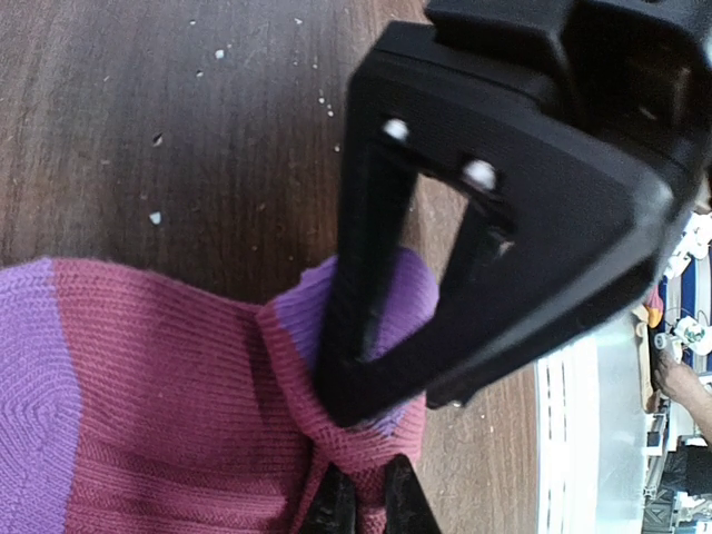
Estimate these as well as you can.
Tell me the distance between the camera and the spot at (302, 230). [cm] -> Around 11.4 centimetres.
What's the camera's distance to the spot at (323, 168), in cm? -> Around 12.4 centimetres.
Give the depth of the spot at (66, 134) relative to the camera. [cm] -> Around 7.0 centimetres.
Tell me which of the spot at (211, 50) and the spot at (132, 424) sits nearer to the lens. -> The spot at (132, 424).
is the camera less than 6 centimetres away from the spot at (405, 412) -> No.
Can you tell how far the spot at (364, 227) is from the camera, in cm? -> Around 7.7 centimetres.
